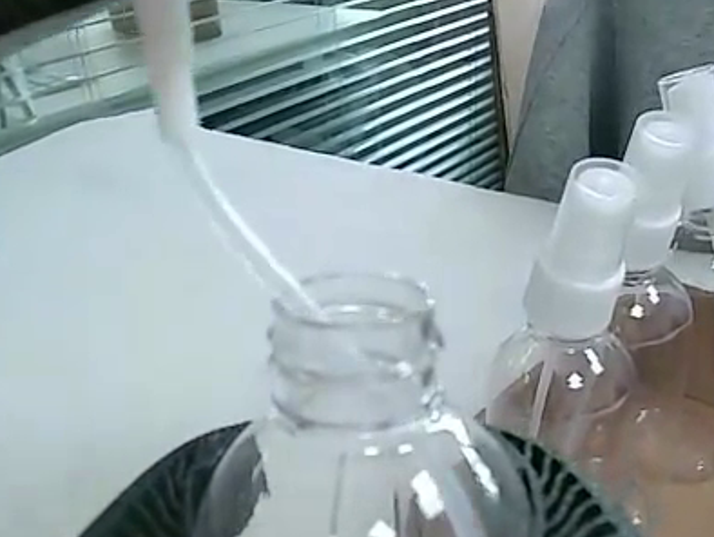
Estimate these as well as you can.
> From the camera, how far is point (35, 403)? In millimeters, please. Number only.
389
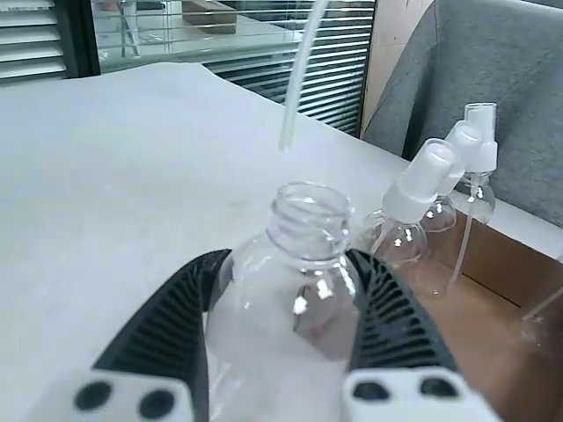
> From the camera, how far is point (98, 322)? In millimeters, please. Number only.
252
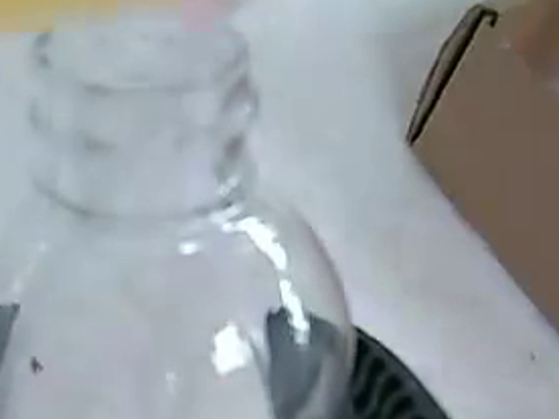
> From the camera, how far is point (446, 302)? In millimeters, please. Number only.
229
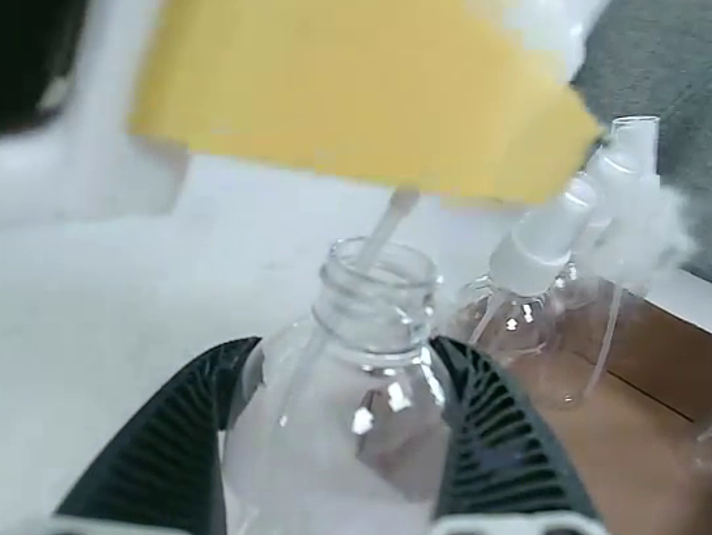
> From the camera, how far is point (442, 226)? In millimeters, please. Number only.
458
